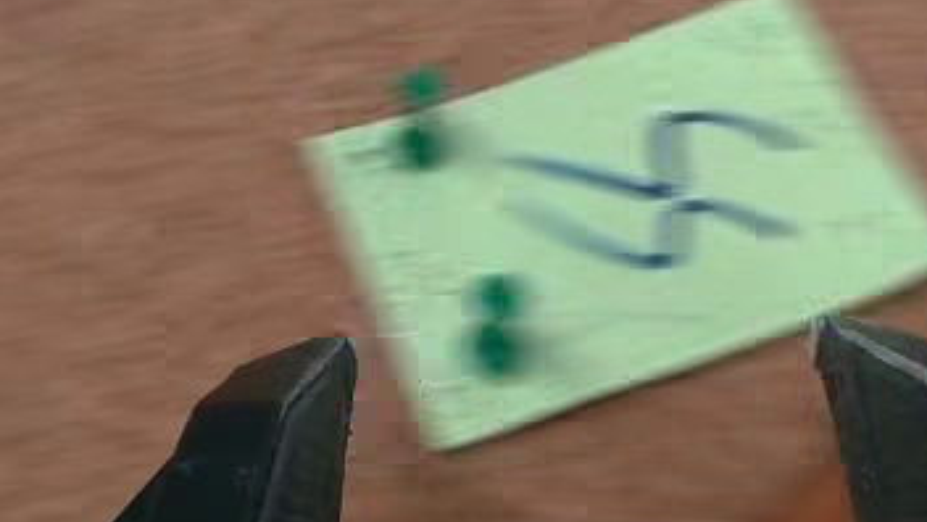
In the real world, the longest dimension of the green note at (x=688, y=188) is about 3 in.
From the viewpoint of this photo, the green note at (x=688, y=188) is 6 in away.
